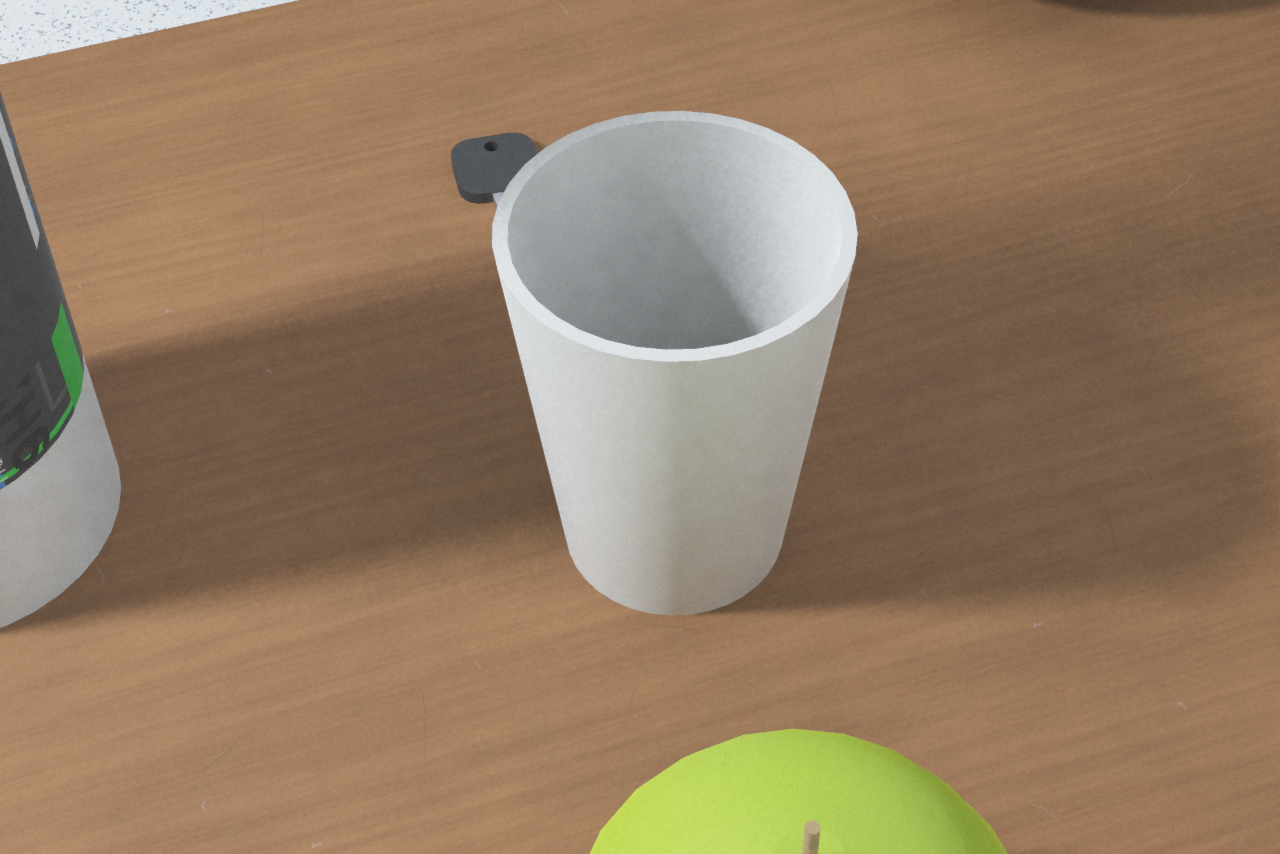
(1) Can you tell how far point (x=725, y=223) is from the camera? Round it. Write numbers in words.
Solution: seventeen inches
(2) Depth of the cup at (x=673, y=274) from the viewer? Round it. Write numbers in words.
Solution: seventeen inches
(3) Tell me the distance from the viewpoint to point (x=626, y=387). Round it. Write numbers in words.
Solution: fifteen inches
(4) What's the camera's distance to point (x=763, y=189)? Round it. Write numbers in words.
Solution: seventeen inches
